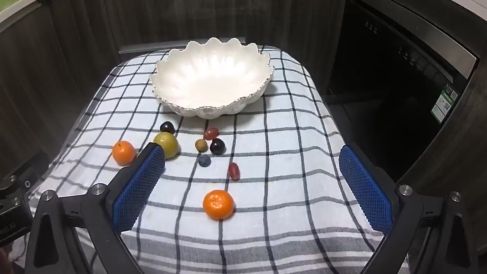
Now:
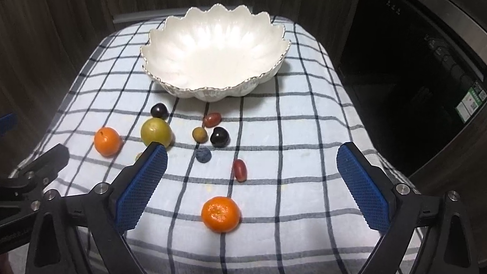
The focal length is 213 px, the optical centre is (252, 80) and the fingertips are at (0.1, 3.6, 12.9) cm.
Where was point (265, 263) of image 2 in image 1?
[256, 243]
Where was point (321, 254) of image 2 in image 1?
[302, 234]
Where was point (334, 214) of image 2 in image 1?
[312, 202]
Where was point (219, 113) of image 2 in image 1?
[216, 128]
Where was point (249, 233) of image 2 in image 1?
[242, 220]
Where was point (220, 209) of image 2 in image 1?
[217, 198]
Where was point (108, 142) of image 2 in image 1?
[125, 152]
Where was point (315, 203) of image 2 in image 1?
[296, 194]
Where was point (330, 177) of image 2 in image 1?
[309, 173]
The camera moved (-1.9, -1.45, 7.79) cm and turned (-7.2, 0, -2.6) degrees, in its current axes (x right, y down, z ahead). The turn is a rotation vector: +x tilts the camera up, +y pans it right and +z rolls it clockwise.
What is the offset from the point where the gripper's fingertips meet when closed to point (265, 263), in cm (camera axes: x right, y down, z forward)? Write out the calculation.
Match in image 1: (256, 243)
Lens distortion: too large to triangulate
Estimated depth ≈ 17.4 cm
Right of the camera ≈ 1.4 cm
Down from the camera ≈ 20.5 cm
From the fingertips = (right, down, depth) - fingertips = (1.4, 20.5, 17.4) - (0.1, 3.6, 12.9) = (1.3, 16.9, 4.5) cm
Between the fingers? no
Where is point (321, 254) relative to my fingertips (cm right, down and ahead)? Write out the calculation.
Match in image 1: (302, 234)
Lens distortion: too large to triangulate
Estimated depth ≈ 16.6 cm
Right of the camera ≈ 7.5 cm
Down from the camera ≈ 19.0 cm
From the fingertips = (right, down, depth) - fingertips = (7.5, 19.0, 16.6) - (0.1, 3.6, 12.9) = (7.4, 15.4, 3.7) cm
Between the fingers? no
